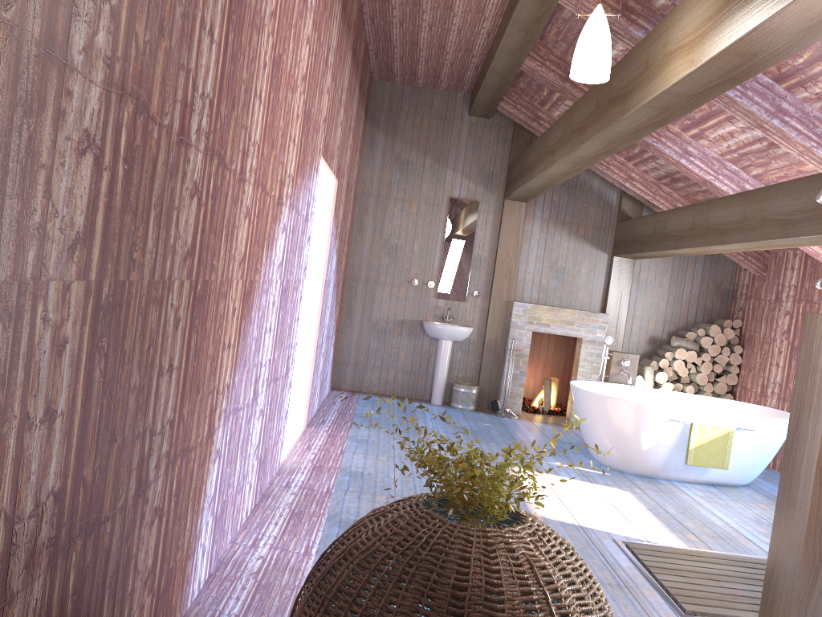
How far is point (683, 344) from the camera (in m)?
8.071
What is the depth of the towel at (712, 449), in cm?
577.7
